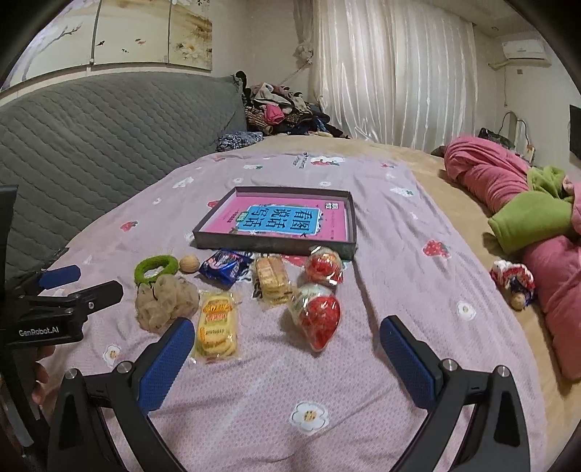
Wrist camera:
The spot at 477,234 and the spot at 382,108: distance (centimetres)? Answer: roughly 234.0 centimetres
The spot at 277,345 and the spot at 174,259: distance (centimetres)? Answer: roughly 23.7 centimetres
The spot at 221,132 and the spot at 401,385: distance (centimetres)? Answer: roughly 157.7 centimetres
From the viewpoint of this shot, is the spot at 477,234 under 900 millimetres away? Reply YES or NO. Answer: YES
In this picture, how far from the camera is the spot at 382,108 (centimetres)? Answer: roughly 199.9 centimetres
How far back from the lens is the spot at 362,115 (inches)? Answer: roughly 82.0 inches
